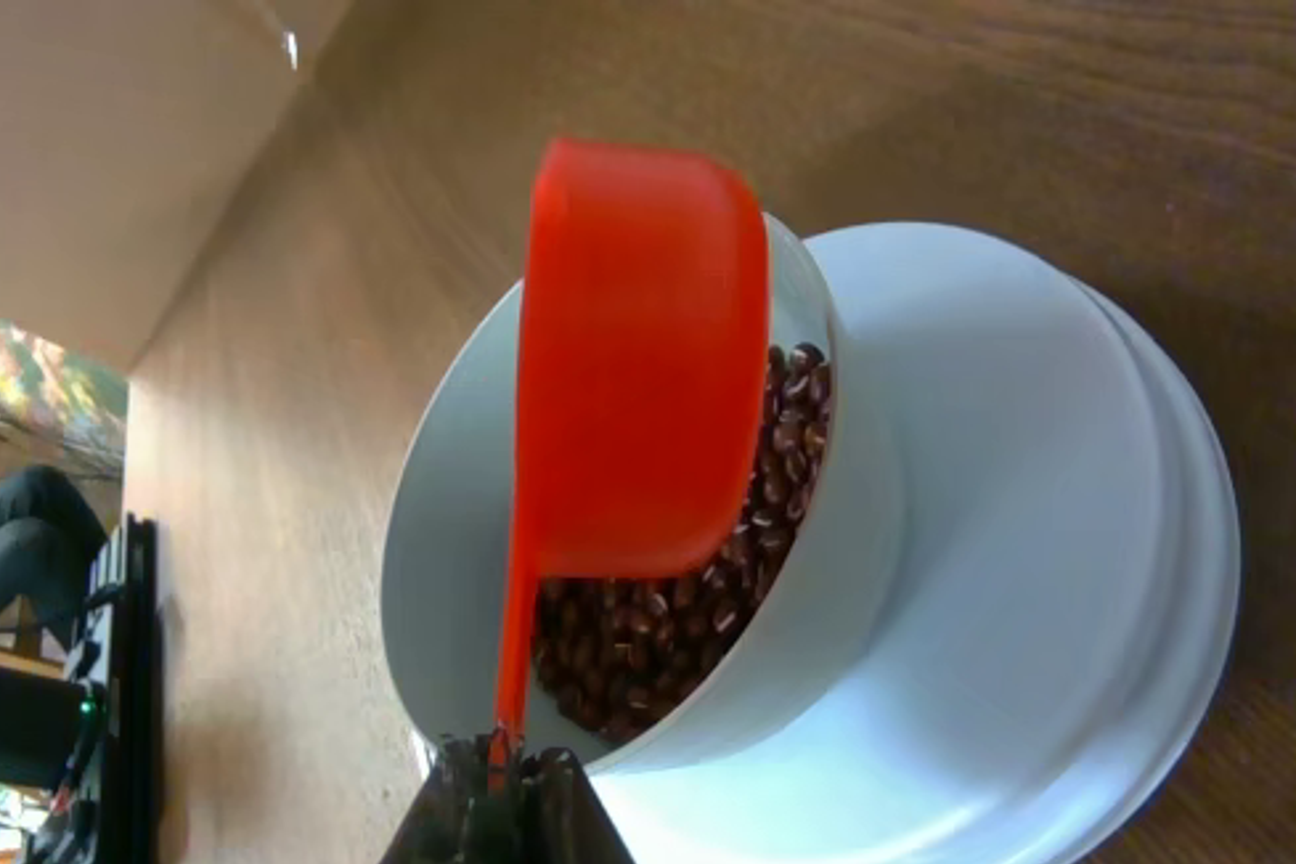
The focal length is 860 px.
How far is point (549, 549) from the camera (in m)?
0.104
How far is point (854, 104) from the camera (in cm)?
27.4
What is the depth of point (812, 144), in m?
0.282
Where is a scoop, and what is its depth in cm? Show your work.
Pixel: (645, 306)
Endpoints: (514, 442), (750, 456)
Size in the image = sqrt((750 - 514)^2 + (456 - 442)^2) = 236 px
Real size: about 2.8 cm
Distance = focal length * real size / size in the image = 860 * 2.8 / 236 = 10.2 cm
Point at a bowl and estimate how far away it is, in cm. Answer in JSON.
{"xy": [804, 640], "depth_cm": 13.8}
